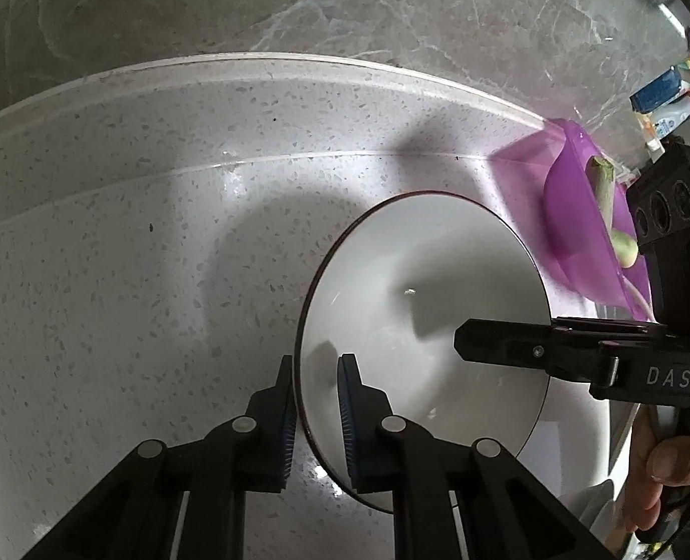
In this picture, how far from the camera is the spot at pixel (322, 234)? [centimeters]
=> 18.4
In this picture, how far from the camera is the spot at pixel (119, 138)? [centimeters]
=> 11.2
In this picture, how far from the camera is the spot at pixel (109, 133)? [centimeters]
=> 10.5
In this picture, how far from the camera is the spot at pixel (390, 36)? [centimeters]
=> 13.0
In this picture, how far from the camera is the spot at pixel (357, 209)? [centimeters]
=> 20.0
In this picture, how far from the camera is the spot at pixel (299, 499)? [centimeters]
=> 13.8
